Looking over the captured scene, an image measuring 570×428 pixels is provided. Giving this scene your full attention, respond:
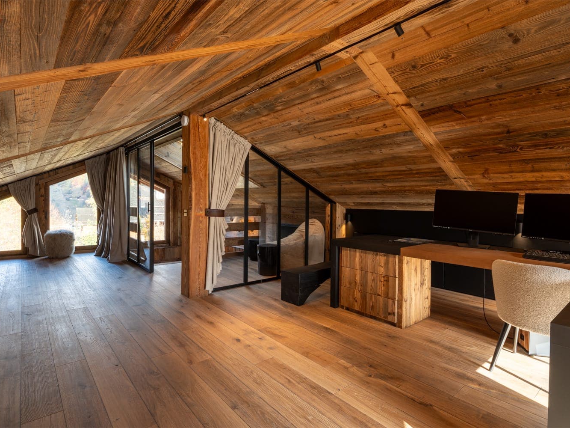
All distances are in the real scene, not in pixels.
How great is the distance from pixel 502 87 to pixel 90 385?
11.1 feet

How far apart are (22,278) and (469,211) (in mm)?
5839

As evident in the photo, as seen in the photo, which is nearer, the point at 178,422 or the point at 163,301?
the point at 178,422

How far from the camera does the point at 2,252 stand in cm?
628

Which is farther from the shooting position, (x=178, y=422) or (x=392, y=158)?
(x=392, y=158)

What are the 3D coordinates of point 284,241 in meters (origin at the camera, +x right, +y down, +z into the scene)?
(-0.01, 0.43, 5.12)

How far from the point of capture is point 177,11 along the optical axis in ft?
3.75

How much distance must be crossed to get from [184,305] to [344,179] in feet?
8.31

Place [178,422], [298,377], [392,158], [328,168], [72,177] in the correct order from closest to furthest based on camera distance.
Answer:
[178,422]
[298,377]
[392,158]
[328,168]
[72,177]

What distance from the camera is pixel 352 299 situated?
3.48m

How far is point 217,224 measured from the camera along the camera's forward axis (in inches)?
159

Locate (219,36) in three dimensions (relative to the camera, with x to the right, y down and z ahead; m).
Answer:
(-0.31, -0.83, 1.52)

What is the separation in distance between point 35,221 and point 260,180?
4862 millimetres

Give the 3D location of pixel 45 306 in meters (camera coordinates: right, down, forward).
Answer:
(-2.60, 1.00, 3.45)

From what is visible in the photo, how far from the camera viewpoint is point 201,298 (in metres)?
3.86

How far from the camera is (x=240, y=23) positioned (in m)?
1.48

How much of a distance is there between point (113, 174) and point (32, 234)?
79.9 inches

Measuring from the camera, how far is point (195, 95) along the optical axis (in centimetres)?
305

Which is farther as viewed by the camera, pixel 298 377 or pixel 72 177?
pixel 72 177

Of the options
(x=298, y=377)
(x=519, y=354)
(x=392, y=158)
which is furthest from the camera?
(x=392, y=158)

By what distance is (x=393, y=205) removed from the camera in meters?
4.48

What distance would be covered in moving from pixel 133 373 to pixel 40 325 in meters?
1.46

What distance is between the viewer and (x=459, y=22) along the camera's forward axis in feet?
6.56
